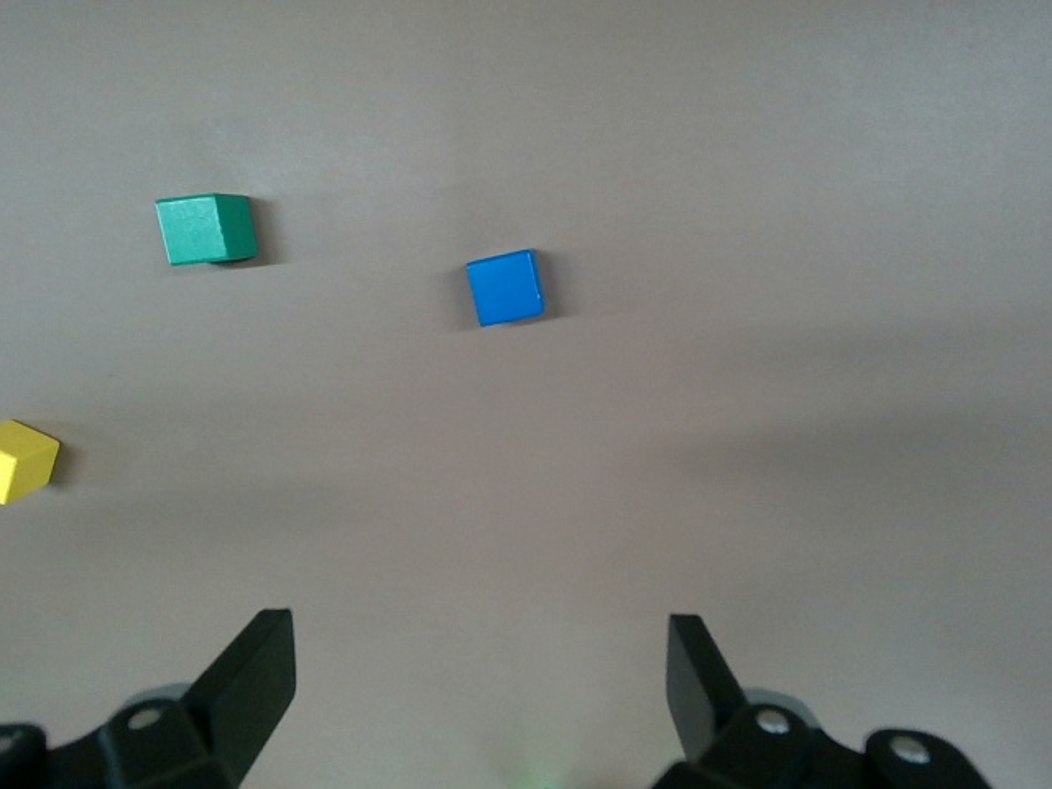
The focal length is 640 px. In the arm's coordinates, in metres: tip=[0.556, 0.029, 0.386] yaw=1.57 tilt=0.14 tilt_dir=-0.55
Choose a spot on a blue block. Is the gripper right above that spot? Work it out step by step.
Blue block: at (505, 283)
Spot straight below the gripper: (545, 361)
Offset right in the image ~ -0.028 m
Offset up in the image ~ 0.069 m
Image right, in the arm's axes = (cos(yaw), sin(yaw)) = (cos(1.57), sin(1.57)) = (0.001, 1.000)
Image up, in the arm's axes = (-sin(yaw), cos(yaw)) = (-1.000, 0.001)
Move = offset right * image right + offset up * image up = -0.028 * (0.001, 1.000) + 0.069 * (-1.000, 0.001) = (-0.069, -0.028) m
Target = tip + move = (0.556, 0.029) + (-0.069, -0.028) = (0.487, 0.001) m
Length of the move = sqrt((-0.069)**2 + (-0.028)**2) = 0.074 m
Lined up (within 0.02 m)? 0.074 >= 0.02, so no
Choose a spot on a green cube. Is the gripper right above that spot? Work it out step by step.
Green cube: at (206, 229)
Spot straight below the gripper: (545, 361)
Offset right in the image ~ -0.257 m
Offset up in the image ~ 0.111 m
Image right, in the arm's axes = (cos(yaw), sin(yaw)) = (cos(1.57), sin(1.57)) = (0.001, 1.000)
Image up, in the arm's axes = (-sin(yaw), cos(yaw)) = (-1.000, 0.001)
Move = offset right * image right + offset up * image up = -0.257 * (0.001, 1.000) + 0.111 * (-1.000, 0.001) = (-0.111, -0.257) m
Target = tip + move = (0.556, 0.029) + (-0.111, -0.257) = (0.445, -0.228) m
Length of the move = sqrt((-0.111)**2 + (-0.257)**2) = 0.280 m
Lined up (within 0.02 m)? 0.280 >= 0.02, so no
